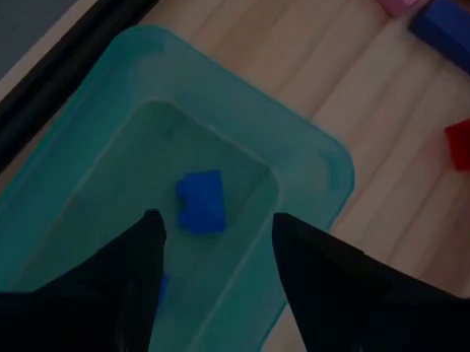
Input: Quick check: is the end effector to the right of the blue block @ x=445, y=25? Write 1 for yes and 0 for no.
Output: 0
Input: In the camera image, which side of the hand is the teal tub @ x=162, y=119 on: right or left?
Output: Left
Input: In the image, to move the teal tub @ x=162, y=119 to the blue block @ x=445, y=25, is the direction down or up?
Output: Up
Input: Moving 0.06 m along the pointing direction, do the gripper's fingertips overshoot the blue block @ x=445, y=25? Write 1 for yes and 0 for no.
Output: 0
